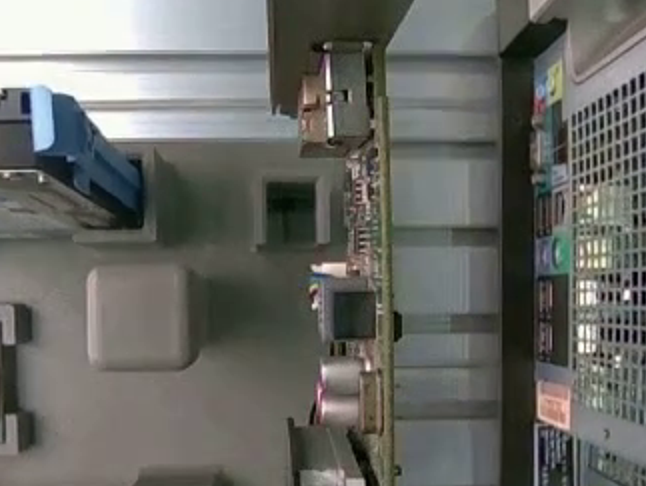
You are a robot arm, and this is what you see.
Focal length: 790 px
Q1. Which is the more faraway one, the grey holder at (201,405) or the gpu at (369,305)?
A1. The grey holder, by depth.

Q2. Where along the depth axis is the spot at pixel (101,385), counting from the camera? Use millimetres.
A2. Estimated at 344mm.

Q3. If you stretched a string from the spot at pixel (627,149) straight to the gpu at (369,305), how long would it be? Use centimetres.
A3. Just about 16.5cm.

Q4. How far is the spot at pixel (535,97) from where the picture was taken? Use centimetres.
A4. 35.0cm from the camera.

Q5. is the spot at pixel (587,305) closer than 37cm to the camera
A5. Yes.

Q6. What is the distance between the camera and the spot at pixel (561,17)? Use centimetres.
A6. Estimated at 31.1cm.

